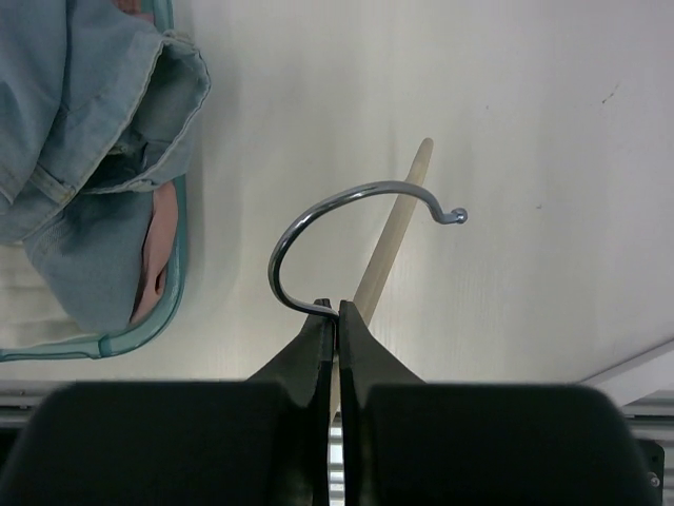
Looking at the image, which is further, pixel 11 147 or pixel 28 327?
pixel 28 327

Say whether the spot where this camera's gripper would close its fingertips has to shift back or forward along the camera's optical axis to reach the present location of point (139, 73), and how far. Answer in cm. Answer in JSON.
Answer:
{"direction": "forward", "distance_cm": 11.8}

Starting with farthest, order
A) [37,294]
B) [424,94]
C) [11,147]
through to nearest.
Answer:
[424,94] → [37,294] → [11,147]

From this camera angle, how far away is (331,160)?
0.423m

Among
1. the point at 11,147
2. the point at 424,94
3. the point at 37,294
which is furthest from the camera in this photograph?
the point at 424,94

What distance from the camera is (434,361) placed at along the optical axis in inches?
16.86

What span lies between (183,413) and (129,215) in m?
0.330

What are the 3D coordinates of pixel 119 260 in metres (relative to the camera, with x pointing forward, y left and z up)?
(0.313, 0.170, -0.003)

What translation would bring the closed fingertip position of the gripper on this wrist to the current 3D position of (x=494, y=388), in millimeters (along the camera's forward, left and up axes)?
(-115, -15, 8)

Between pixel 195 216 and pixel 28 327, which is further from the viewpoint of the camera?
pixel 195 216

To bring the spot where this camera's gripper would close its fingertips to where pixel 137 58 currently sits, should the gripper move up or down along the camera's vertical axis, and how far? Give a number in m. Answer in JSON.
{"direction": "up", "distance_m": 0.150}

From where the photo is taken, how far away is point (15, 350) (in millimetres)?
355

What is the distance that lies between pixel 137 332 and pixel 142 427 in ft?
1.180

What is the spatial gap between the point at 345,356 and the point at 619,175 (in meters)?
0.438

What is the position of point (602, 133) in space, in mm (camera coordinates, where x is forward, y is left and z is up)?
(412, -264, 125)

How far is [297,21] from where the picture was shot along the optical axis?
1.370 ft

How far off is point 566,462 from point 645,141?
496 mm

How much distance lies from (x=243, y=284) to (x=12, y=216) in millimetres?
205

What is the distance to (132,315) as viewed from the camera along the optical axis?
340 mm

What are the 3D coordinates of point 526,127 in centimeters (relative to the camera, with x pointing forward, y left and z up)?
(41.4, -18.7, 13.2)

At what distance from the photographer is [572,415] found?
3.3 cm

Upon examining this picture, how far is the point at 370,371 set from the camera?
8.6cm

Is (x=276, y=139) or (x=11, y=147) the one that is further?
(x=276, y=139)

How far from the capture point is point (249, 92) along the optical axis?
0.423 m

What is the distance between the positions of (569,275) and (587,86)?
19.1cm

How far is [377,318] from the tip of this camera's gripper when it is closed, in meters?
0.285

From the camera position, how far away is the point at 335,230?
426 mm
